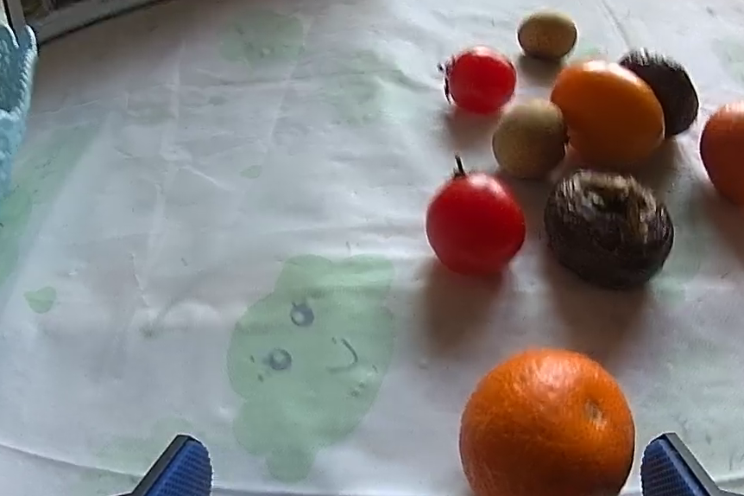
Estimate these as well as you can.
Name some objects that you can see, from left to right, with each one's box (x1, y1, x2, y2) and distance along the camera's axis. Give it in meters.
1. red cherry tomato: [426, 158, 526, 276]; 0.142 m
2. red cherry tomato: [445, 47, 517, 114]; 0.194 m
3. small brown potato: [492, 99, 567, 180]; 0.170 m
4. small brown potato: [517, 11, 577, 61]; 0.225 m
5. dark brown mushroom: [544, 169, 673, 289]; 0.142 m
6. orange fruit: [551, 60, 665, 169]; 0.169 m
7. dark brown mushroom: [619, 49, 698, 136]; 0.176 m

